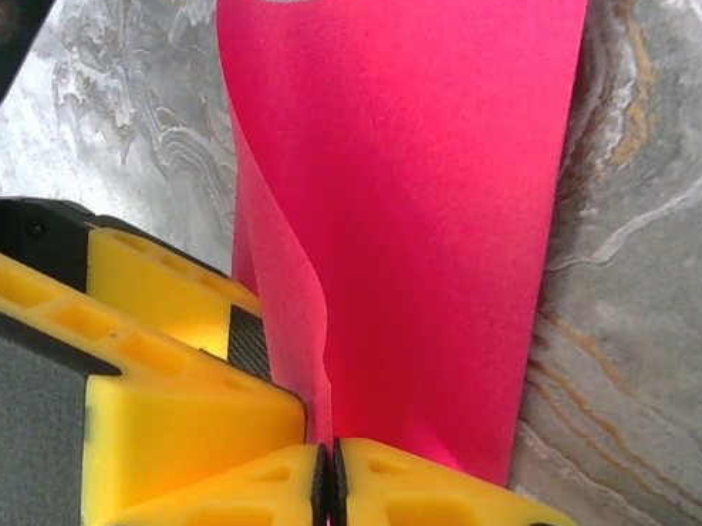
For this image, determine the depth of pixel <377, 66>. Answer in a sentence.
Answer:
That's 104 mm.
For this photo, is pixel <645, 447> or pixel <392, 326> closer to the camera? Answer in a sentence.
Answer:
Pixel <645, 447> is closest.
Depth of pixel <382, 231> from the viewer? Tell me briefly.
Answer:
Around 107 mm.
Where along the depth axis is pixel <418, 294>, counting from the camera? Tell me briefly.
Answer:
Maybe 103 mm.
